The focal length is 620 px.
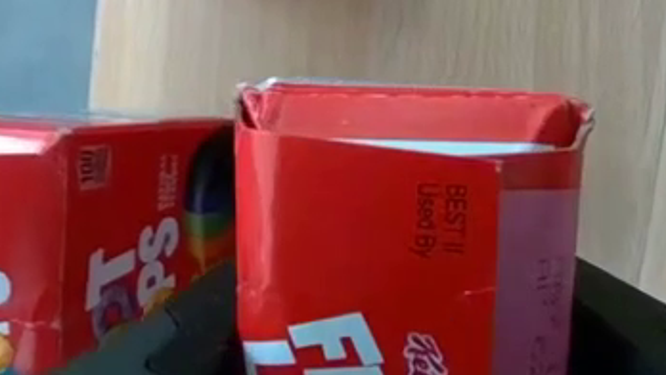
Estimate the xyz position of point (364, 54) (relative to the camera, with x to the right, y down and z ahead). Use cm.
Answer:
(1.0, -4.2, 19.5)

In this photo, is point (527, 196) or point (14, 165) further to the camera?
point (14, 165)

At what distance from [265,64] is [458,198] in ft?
0.507

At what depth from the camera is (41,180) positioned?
0.304 feet

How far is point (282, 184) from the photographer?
0.218 ft

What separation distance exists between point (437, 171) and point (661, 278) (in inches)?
11.57

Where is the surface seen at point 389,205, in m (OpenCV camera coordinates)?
(0.006, 0.002, 0.065)

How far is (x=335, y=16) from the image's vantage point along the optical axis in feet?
0.647

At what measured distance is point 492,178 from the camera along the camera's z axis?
0.205 feet

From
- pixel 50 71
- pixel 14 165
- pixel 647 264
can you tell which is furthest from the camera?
pixel 50 71

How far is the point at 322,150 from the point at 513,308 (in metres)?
0.026

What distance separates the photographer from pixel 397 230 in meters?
0.065

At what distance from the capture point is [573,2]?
17.4cm

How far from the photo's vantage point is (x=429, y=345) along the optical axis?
6.7cm

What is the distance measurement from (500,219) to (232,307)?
0.110ft

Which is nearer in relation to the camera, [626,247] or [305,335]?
[305,335]

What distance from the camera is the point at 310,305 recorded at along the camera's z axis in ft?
0.223

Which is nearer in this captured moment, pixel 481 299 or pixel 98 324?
pixel 481 299

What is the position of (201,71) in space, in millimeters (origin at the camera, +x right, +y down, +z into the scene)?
(-46, -41, 216)

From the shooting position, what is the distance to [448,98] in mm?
65

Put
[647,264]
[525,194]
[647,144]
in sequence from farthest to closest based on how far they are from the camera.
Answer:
[647,264], [647,144], [525,194]
